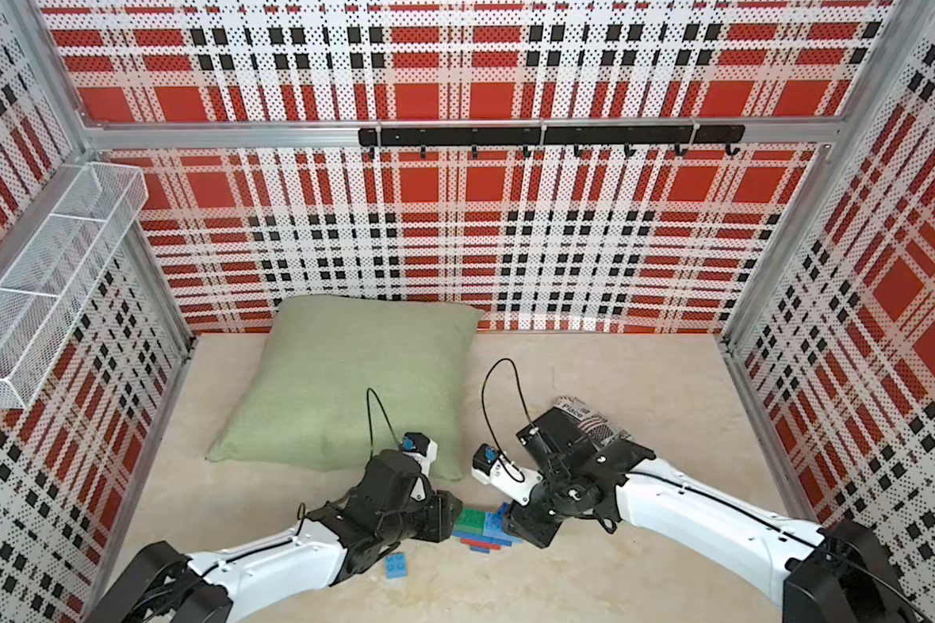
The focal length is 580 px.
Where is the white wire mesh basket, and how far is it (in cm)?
(4, 360), 69.6 cm
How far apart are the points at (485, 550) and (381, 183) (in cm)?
64.7
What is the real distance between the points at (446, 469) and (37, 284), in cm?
63.0
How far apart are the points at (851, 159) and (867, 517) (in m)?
0.569
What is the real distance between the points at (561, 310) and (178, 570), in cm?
98.1
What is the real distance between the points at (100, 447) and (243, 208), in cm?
48.3
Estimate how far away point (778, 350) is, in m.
1.125
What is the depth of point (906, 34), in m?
0.798
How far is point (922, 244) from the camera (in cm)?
79.8
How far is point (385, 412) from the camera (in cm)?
79.5
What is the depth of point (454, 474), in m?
0.921
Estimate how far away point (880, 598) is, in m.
0.459
